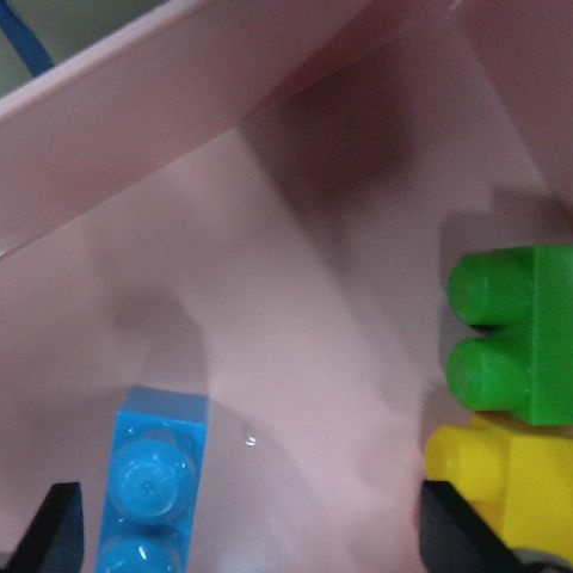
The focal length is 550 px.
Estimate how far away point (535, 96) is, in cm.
20.9
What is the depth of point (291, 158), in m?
0.23
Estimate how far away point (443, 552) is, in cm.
13.0
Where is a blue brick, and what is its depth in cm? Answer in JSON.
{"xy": [161, 426], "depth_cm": 19.3}
